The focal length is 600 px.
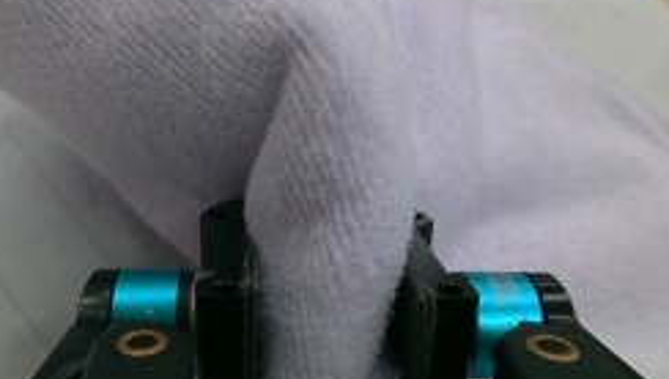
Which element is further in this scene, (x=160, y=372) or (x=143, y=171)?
(x=143, y=171)

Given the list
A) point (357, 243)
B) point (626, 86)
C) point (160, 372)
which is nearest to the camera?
point (160, 372)

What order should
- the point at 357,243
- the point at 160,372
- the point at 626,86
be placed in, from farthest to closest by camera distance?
1. the point at 626,86
2. the point at 357,243
3. the point at 160,372

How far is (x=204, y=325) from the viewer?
0.231 feet

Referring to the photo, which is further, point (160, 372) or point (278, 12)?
point (278, 12)

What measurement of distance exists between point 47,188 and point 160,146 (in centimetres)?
4.6

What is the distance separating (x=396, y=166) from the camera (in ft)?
0.283

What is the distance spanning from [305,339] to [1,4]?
62mm

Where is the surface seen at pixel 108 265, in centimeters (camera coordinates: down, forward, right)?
(1.5, 11.3, -4.5)

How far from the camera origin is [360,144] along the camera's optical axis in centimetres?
8.3

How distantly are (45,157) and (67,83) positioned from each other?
4.7 cm

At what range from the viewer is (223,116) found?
0.276 feet

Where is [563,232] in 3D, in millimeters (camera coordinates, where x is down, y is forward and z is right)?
(12, 169, 61)

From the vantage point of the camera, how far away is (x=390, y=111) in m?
0.089

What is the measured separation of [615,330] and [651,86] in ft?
0.582

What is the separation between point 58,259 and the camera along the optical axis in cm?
10.9

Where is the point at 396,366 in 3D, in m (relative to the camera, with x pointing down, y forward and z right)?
(0.025, 0.083, 0.008)

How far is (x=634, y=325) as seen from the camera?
0.513ft

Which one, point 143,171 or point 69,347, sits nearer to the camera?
point 69,347

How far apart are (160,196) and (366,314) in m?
0.038

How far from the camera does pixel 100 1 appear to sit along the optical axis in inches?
3.08

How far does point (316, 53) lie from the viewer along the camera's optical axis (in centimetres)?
8.3
